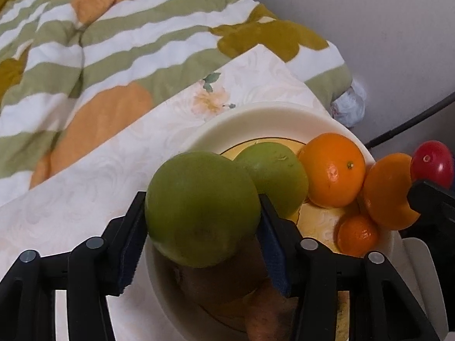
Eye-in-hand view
Q: What would you say the width of the green fruit located at (201, 201) is? I need it in cm. Round it. Reply in plain English.
A: For the green fruit located at (201, 201), the width is 5 cm.
Q: Which one is deeper in the image, the small orange fruit located at (334, 163) or the green fruit located at (201, 201)? Reply in plain English.
A: Of the green fruit located at (201, 201) and the small orange fruit located at (334, 163), the one farther from the camera is the small orange fruit.
Q: How far apart are the small orange fruit located at (334, 163) and the green fruit located at (201, 201) in real space, point to point? I need it in cm. Round it. Reply in plain English.
A: The estimated distance from the green fruit located at (201, 201) to the small orange fruit located at (334, 163) is 11 cm.
